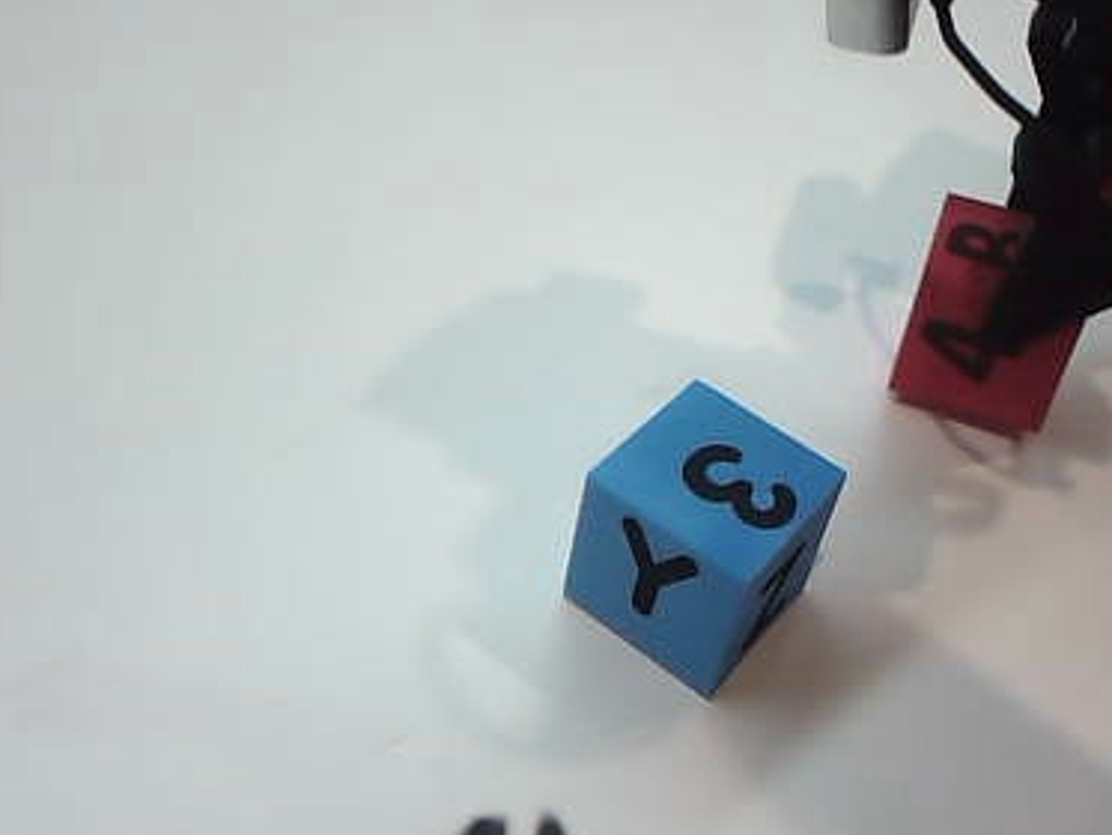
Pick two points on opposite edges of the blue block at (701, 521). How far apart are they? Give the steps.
True size ≈ 6.8 cm
Opposite edges: (622, 632), (770, 427)
Size in pixels = √((770 − 622)² + (632 − 427)²) = 253 px
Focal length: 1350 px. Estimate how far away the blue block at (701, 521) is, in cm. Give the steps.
Depth = focal length × true size ÷ size in pixels = 1350 × 6.8 ÷ 253 = 36.3 cm
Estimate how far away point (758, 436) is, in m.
0.357
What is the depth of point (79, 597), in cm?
34.9
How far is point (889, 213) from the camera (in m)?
0.541
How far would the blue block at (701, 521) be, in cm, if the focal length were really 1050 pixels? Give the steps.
Depth = focal length × true size ÷ size in pixels = 1050 × 6.8 ÷ 253 = 28.2 cm
